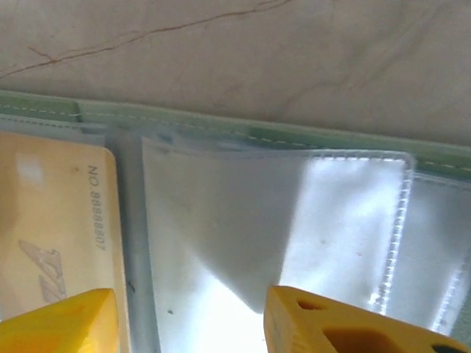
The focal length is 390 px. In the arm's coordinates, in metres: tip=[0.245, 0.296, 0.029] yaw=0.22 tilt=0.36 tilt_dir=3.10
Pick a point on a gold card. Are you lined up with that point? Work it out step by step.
Gold card: at (42, 195)
Spot straight below the gripper: (203, 281)
Error right in the image ~ -0.048 m
Error up in the image ~ 0.019 m
Image right, in the arm's axes = (cos(yaw), sin(yaw)) = (cos(0.22), sin(0.22)) = (0.976, 0.218)
Image up, in the arm's axes = (-sin(yaw), cos(yaw)) = (-0.218, 0.976)
Move = error right * image right + error up * image up = -0.048 * (0.976, 0.218) + 0.019 * (-0.218, 0.976) = (-0.051, 0.008) m
New position = tip + move = (0.245, 0.296) + (-0.051, 0.008) = (0.194, 0.304) m
Distance to move = sqrt((-0.051)**2 + 0.008**2) = 0.052 m
Lined up (within 0.02 m)? 0.052 >= 0.02, so no
